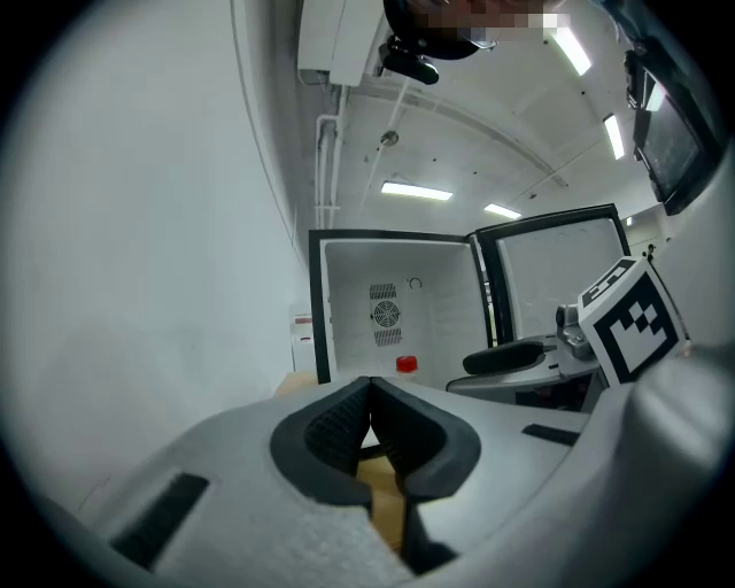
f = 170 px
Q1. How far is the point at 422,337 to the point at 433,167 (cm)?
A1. 341.9

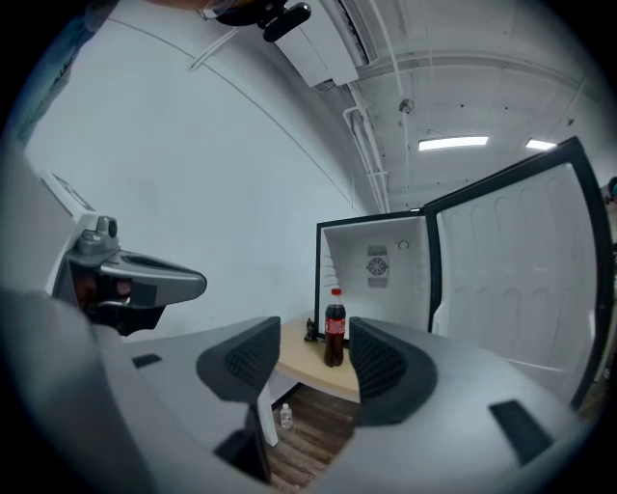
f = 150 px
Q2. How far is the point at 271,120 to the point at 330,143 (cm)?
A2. 121.7

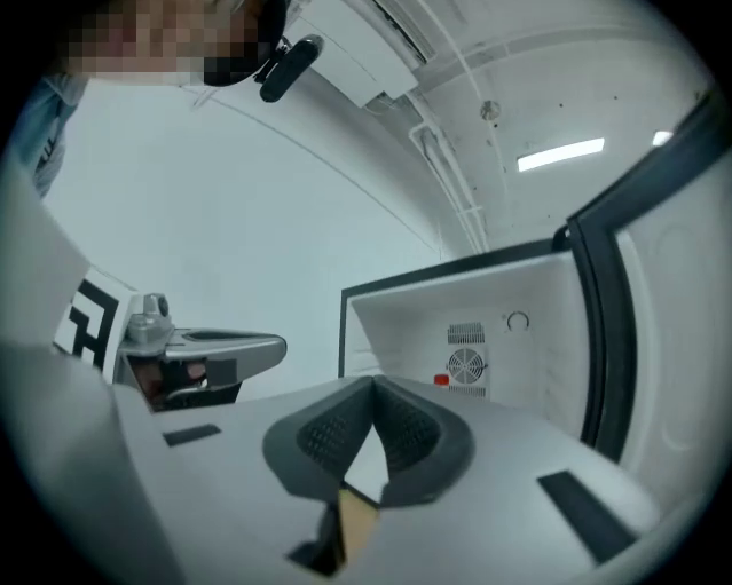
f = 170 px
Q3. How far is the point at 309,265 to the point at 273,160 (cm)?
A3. 48.1

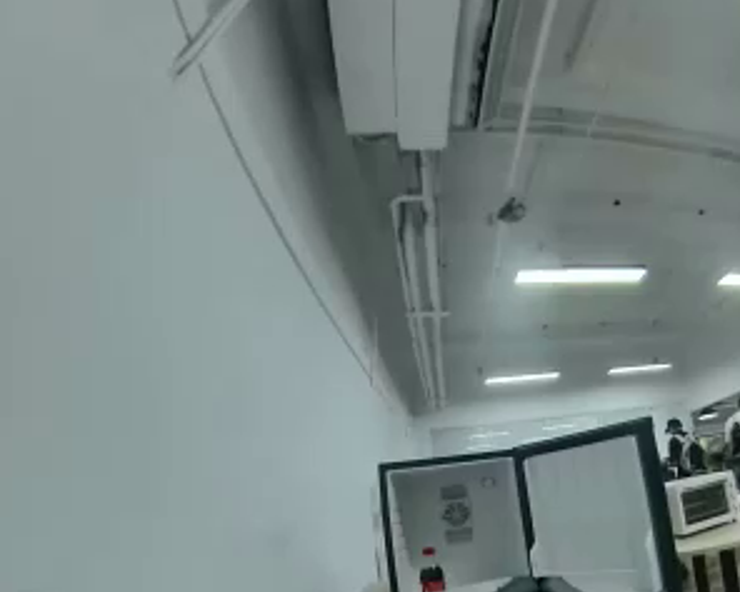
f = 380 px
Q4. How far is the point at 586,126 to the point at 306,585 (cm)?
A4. 296.7

